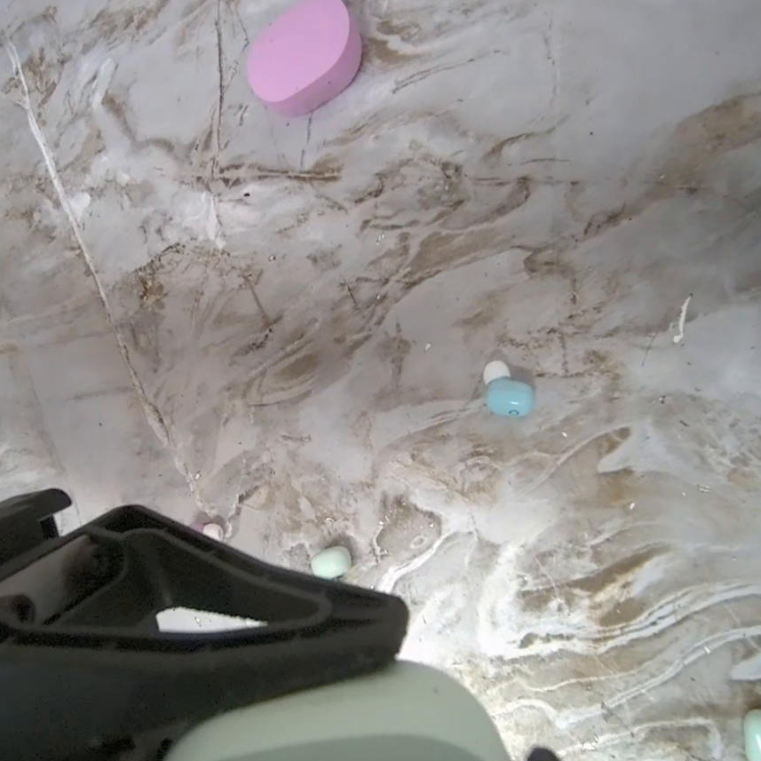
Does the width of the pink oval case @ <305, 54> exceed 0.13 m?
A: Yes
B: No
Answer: B
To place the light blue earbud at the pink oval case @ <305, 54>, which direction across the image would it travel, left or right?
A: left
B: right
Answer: A
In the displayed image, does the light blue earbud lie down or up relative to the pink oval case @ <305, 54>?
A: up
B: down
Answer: B
